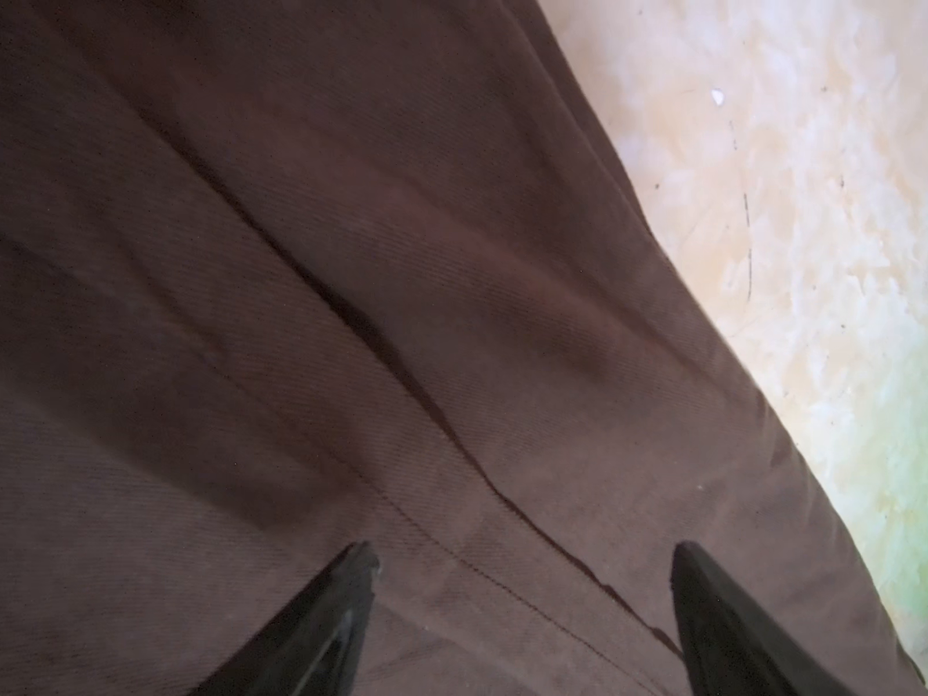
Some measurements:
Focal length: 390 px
### Up or down from the gripper's aim in the wrist cam: how far to the brown cloth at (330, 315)? Report lengths in cm.
4.6 cm up.

### Would lining up on the brown cloth mean heading right? True or false?
False.

### What's the distance to the brown cloth from the camera position? Report lengths in cm.
10.9 cm.

